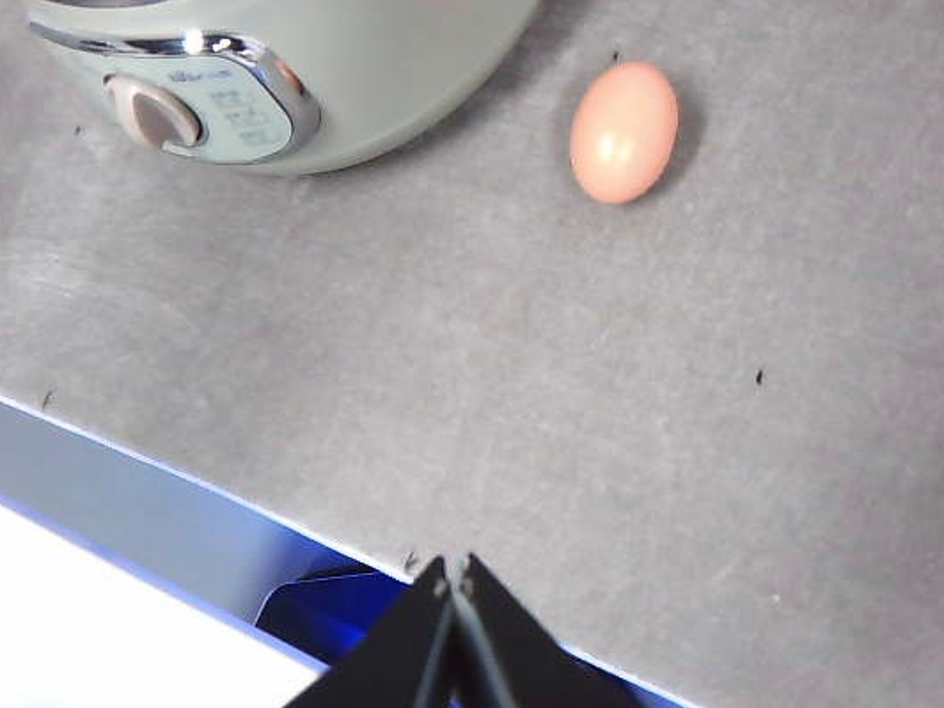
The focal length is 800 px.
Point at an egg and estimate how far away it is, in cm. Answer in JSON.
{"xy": [623, 132], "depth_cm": 32.1}
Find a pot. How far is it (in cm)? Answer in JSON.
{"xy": [302, 78], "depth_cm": 31.1}
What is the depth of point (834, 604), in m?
0.296
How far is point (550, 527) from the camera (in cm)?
33.2
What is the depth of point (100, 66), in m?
0.311
